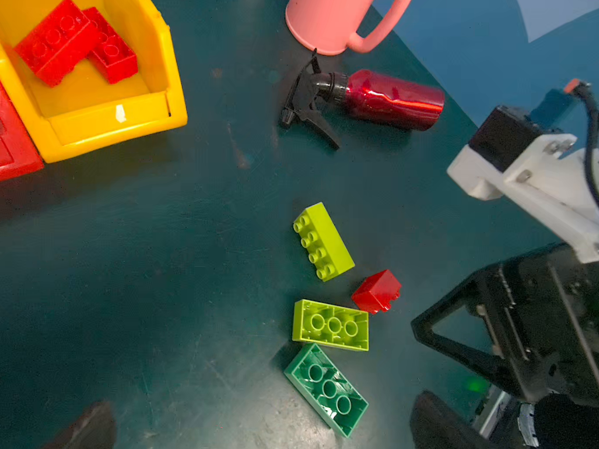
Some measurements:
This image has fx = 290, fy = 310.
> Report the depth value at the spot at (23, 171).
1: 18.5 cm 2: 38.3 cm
1: 18.5 cm
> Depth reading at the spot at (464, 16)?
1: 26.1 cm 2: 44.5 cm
2: 44.5 cm
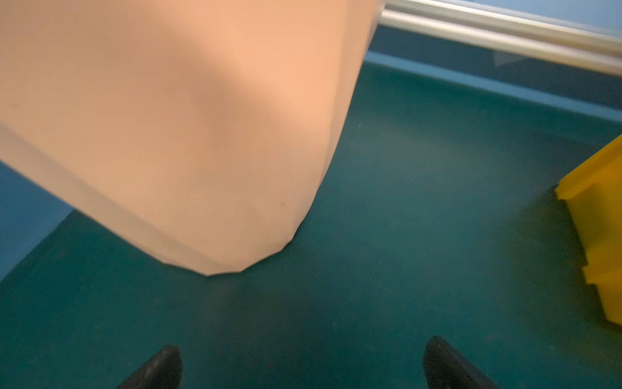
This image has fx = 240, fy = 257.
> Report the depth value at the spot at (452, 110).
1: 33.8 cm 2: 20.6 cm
1: 33.8 cm
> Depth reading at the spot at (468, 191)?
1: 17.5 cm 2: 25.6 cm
2: 25.6 cm
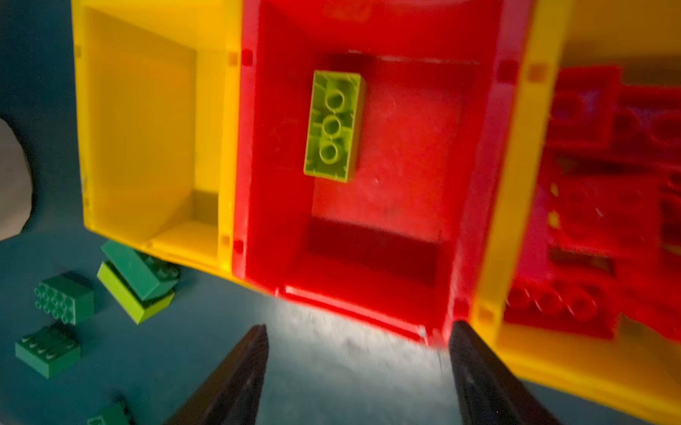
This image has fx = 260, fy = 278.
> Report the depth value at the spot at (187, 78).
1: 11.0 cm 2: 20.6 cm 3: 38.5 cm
2: 20.6 cm
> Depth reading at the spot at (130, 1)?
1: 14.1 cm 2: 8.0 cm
1: 14.1 cm
